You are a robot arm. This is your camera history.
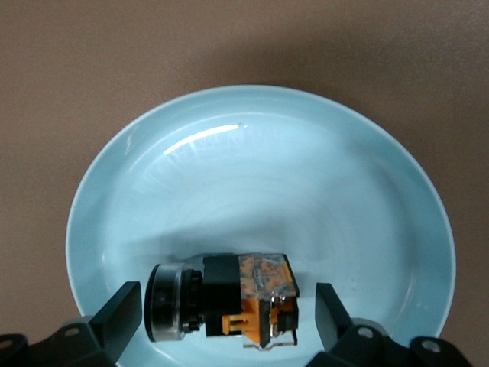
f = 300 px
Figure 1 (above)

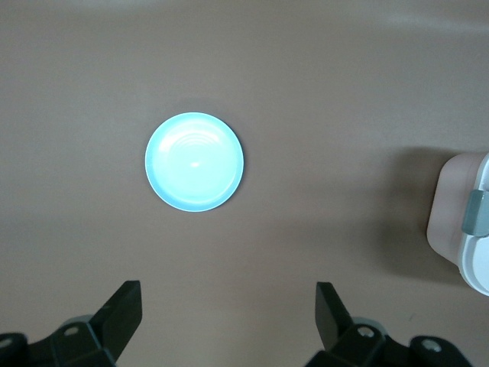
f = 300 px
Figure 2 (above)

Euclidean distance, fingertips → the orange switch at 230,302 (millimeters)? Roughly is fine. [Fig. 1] about 39 millimeters
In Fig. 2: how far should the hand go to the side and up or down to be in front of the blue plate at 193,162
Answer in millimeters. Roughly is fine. left by 92 millimeters, then up by 73 millimeters
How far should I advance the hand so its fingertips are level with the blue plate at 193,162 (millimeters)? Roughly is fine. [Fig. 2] about 408 millimeters
